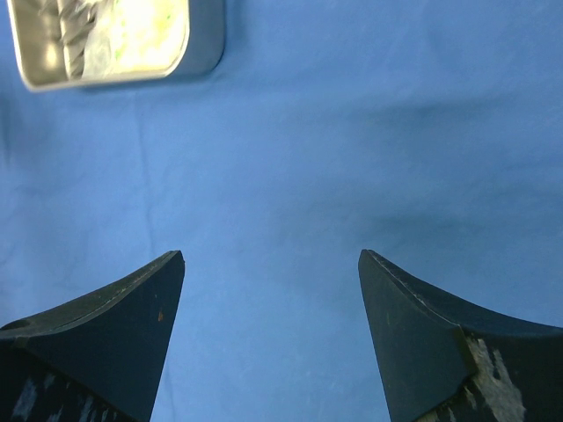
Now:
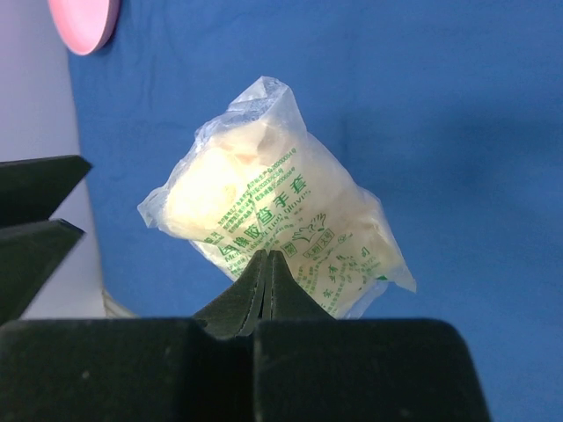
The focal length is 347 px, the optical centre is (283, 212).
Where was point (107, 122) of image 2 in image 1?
out of view
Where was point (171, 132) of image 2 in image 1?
[29, 192]
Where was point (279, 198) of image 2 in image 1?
out of view
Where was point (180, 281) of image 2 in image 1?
hidden
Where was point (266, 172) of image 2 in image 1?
out of view
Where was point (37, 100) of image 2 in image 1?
out of view
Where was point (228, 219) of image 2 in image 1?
out of view
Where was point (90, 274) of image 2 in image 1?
out of view
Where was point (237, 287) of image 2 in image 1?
on the gripper
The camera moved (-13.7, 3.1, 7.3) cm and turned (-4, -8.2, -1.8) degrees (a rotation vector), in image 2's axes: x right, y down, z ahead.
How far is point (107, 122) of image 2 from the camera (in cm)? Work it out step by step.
In image 1: out of view, so can't triangulate
Depth ≈ 55.2 cm
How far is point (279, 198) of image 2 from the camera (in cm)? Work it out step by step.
In image 1: out of view, so can't triangulate
Depth ≈ 13.7 cm
